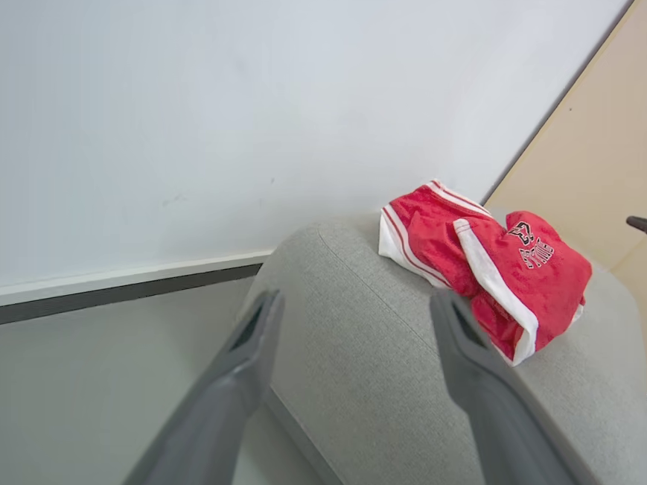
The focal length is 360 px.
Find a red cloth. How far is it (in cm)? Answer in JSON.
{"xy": [512, 267], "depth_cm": 41.1}
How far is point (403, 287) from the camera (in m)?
0.451
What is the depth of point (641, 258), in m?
1.289
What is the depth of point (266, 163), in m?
0.670
